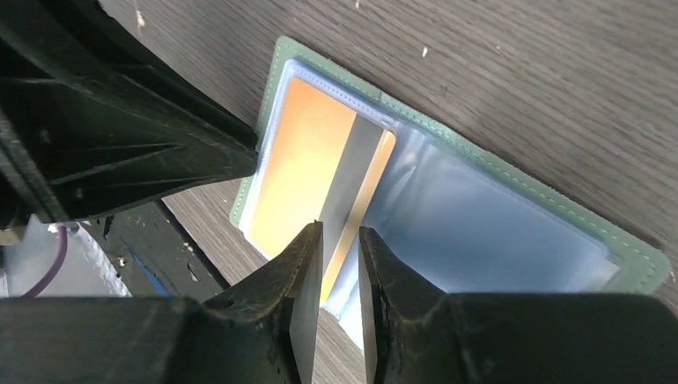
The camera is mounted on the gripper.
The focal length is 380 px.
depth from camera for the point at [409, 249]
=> 14.5 cm
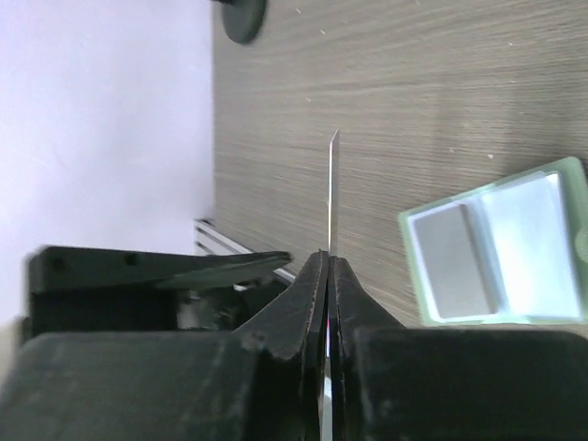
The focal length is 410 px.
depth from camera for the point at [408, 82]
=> 34.3 cm
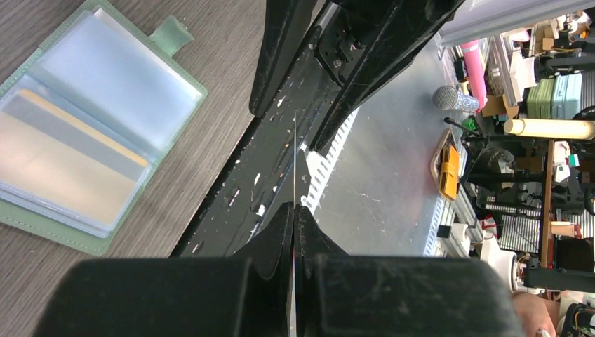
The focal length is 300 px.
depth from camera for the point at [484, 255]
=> 79.9 cm
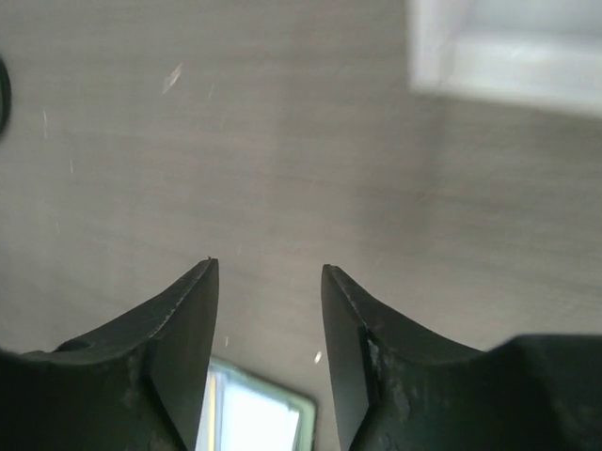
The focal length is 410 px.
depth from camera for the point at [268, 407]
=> 29.8 cm
